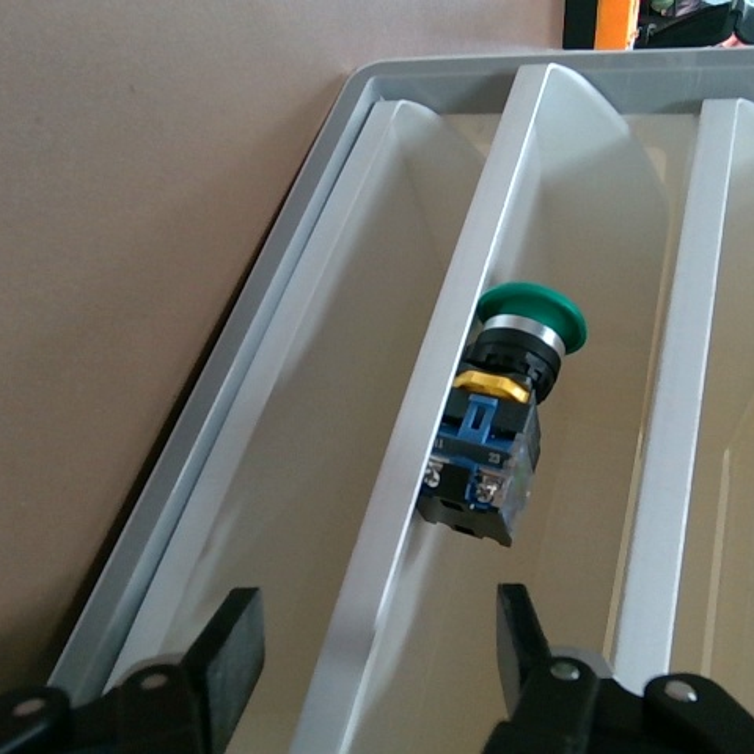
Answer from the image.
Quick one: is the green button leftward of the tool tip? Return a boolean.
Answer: false
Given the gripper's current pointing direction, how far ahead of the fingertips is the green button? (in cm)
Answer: Around 3.3 centimetres forward.
